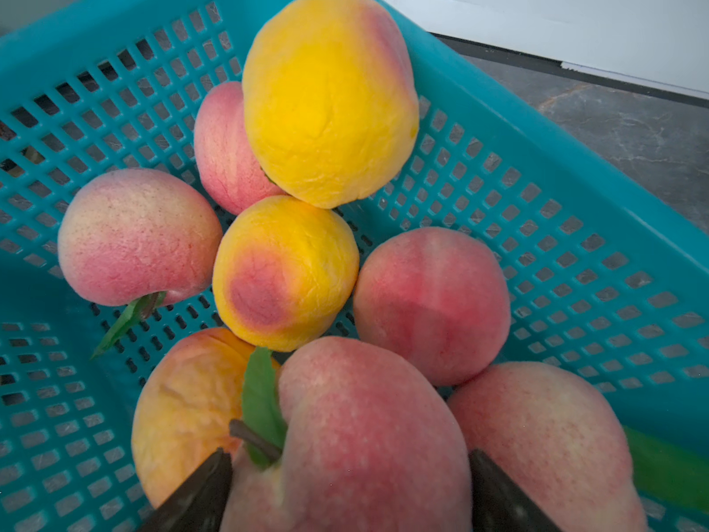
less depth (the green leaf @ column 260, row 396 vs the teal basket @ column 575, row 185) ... green leaf
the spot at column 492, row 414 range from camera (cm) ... 13
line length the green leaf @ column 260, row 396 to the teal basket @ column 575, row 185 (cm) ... 14
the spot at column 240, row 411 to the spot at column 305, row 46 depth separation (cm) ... 2
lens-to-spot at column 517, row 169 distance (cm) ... 13
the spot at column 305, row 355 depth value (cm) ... 10
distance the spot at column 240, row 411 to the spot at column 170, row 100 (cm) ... 17
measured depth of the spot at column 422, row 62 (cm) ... 14
